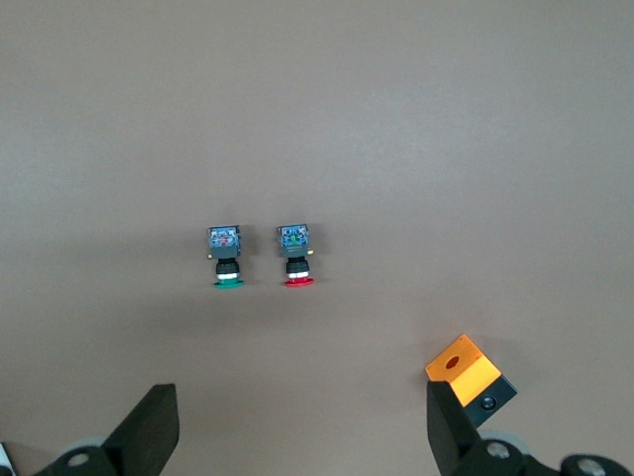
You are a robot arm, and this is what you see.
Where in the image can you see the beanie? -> not found
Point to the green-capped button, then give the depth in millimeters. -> (226, 257), 530 millimetres
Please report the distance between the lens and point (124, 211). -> roughly 555 millimetres
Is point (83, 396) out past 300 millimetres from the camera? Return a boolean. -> true
